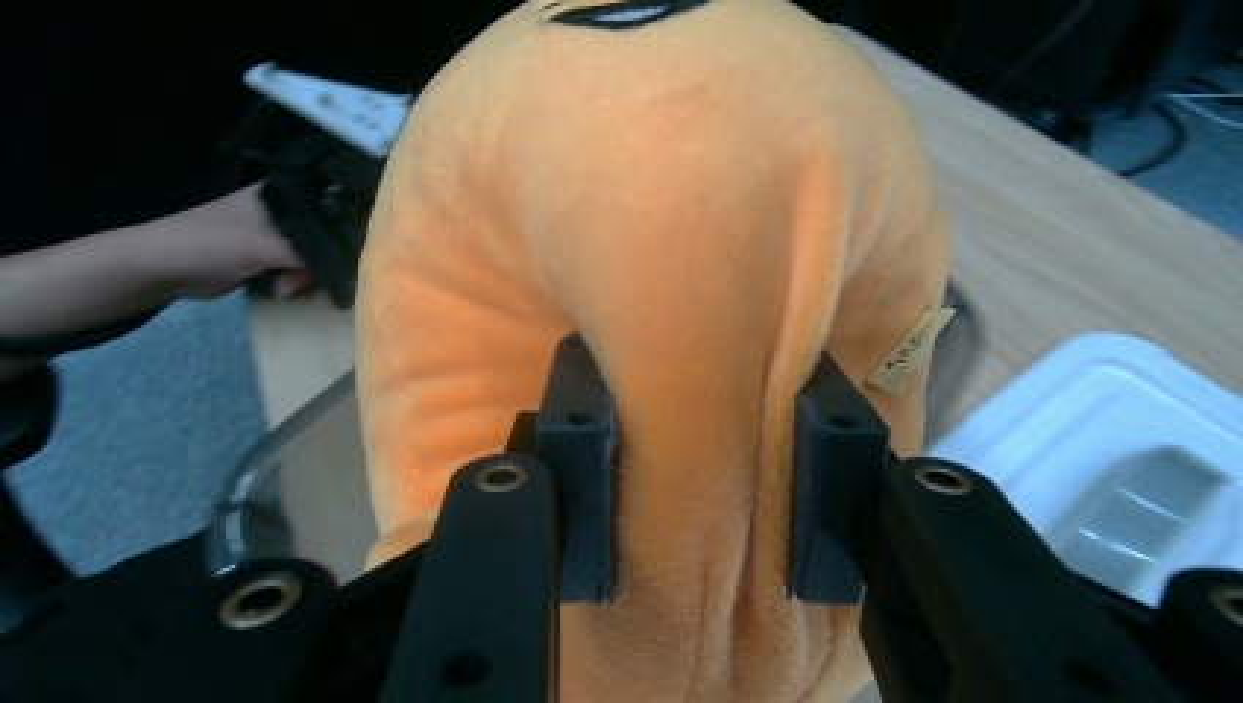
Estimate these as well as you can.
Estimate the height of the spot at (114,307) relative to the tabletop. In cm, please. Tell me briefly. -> Its height is 4 cm.
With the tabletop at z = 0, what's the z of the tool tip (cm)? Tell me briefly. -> I'd estimate 21 cm.
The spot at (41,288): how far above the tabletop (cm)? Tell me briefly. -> Its height is 6 cm.
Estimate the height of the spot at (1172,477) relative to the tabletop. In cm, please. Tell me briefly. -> It's 4 cm up.
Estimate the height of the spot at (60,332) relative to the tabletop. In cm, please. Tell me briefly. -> Its height is 4 cm.
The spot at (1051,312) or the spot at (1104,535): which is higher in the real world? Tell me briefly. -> The spot at (1104,535) is higher.
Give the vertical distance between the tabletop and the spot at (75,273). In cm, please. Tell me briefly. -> Its height is 6 cm.
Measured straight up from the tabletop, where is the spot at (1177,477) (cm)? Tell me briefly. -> Its height is 4 cm.
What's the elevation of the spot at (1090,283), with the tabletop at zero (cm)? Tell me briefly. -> Its height is 0 cm.
